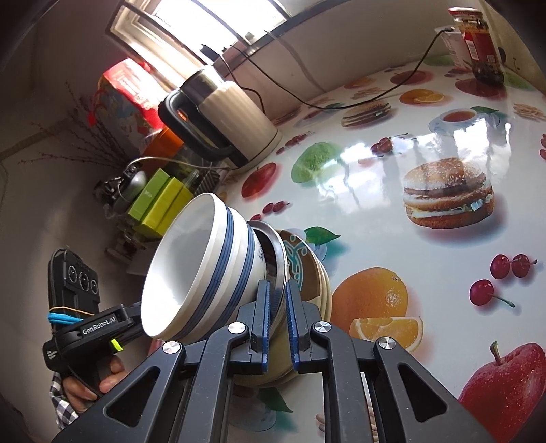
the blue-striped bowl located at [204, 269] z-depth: 95 millimeters
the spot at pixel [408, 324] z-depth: 112 millimeters
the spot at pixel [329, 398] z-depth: 46 millimeters
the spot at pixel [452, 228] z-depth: 120 millimeters
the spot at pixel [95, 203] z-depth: 789 millimeters
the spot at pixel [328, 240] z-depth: 200 millimeters
